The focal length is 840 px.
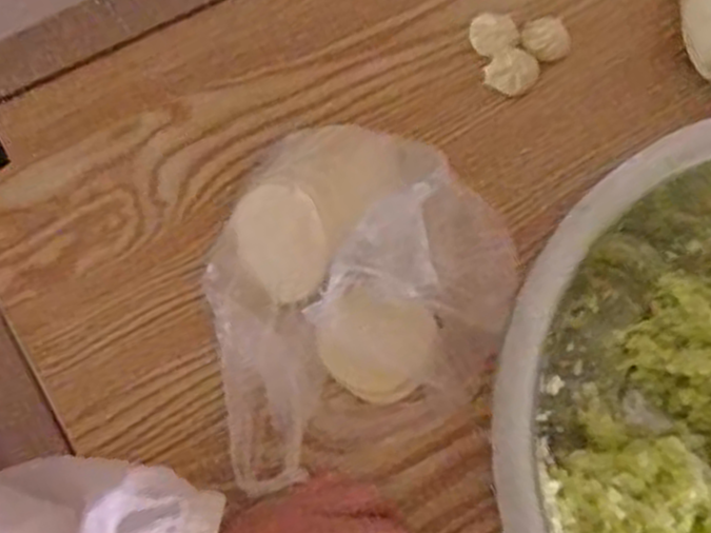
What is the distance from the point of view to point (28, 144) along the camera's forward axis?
19.52 inches

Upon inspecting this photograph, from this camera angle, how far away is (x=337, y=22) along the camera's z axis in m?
0.548

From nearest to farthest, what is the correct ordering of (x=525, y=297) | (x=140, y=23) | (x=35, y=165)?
(x=525, y=297), (x=35, y=165), (x=140, y=23)

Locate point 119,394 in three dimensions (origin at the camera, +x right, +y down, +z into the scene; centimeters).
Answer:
(-12.2, 6.6, 43.8)

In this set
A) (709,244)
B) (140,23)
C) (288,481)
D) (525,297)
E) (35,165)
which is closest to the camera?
(525,297)

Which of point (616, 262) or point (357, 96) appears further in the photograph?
point (357, 96)

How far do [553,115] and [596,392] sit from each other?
18.6cm

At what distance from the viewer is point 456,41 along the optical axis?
21.15 inches

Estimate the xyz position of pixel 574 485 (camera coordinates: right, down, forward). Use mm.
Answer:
(99, 98, 377)

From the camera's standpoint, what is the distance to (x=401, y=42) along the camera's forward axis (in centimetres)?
54.0

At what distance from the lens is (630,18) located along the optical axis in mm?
554

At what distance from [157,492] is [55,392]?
0.357ft

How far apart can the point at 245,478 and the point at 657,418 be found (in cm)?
21.3

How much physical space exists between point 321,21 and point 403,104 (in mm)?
83

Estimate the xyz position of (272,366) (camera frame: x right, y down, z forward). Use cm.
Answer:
(-4.1, 4.9, 41.3)

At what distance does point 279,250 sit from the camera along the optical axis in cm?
43.0

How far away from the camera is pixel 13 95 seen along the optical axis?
51.4cm

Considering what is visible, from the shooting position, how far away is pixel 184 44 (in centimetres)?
53.4

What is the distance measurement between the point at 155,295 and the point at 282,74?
0.163 m

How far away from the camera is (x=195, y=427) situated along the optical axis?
430 millimetres

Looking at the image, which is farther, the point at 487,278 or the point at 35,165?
the point at 35,165

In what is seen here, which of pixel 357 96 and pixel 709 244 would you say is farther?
pixel 357 96

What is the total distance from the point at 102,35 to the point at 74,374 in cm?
22.2
